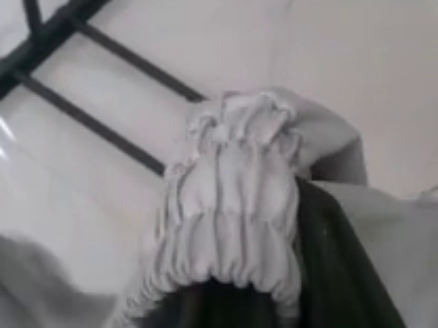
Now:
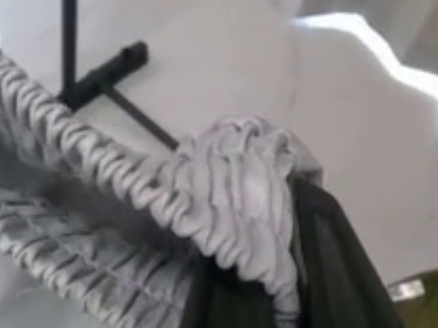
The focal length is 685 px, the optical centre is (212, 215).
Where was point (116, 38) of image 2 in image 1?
out of view
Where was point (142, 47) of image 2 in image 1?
out of view
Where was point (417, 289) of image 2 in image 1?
out of view
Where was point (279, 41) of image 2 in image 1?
out of view
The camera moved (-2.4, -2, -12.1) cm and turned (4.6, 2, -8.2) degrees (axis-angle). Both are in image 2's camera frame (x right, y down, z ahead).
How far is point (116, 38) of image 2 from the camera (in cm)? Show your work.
Same point in image 1: out of view, so can't triangulate
Depth ≈ 138.9 cm
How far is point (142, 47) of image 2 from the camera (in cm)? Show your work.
Same point in image 1: out of view, so can't triangulate
Depth ≈ 133.8 cm
